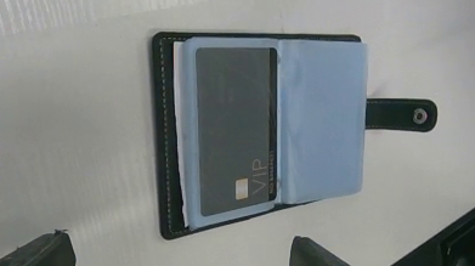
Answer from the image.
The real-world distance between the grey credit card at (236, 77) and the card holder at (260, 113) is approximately 26 millimeters.
